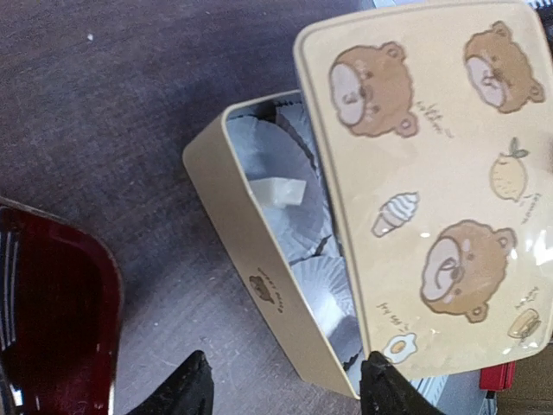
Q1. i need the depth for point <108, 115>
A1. 5.3 inches

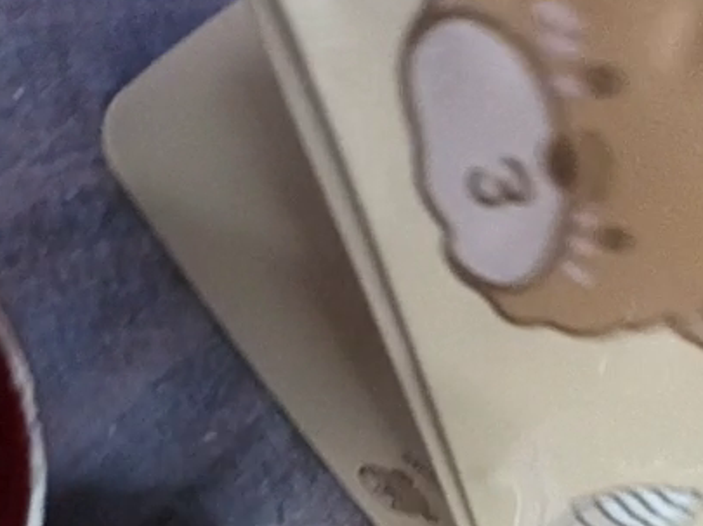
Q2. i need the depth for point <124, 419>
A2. 3.6 inches

